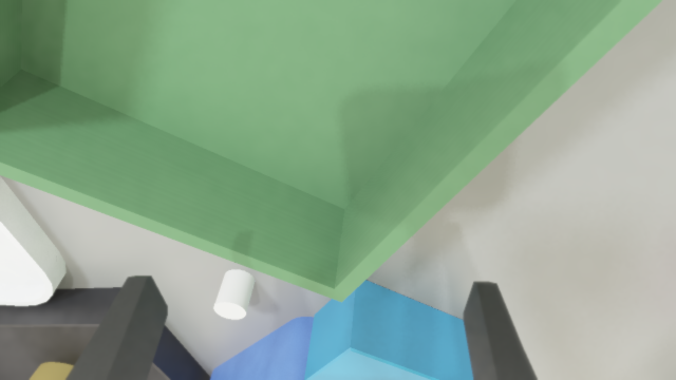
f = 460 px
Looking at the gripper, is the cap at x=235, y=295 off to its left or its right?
Left.
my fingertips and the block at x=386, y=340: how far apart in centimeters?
14.9 cm.
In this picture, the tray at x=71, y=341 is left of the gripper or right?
Left.
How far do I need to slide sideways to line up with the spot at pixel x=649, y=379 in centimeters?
Right by 21.7 cm.
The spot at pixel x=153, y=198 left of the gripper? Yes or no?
Yes.
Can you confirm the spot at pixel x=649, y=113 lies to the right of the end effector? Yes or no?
Yes.
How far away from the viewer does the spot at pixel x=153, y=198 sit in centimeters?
17.5 cm.
